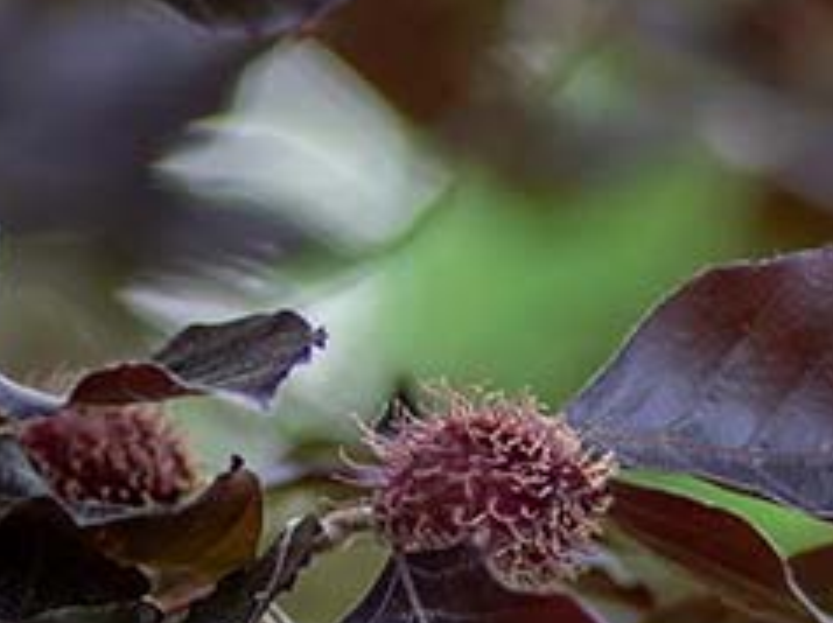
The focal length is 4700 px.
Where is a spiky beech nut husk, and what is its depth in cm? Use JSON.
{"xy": [491, 488], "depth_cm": 56.7}
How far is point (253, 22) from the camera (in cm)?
66.0
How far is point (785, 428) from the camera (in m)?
0.587
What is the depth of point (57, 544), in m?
0.567
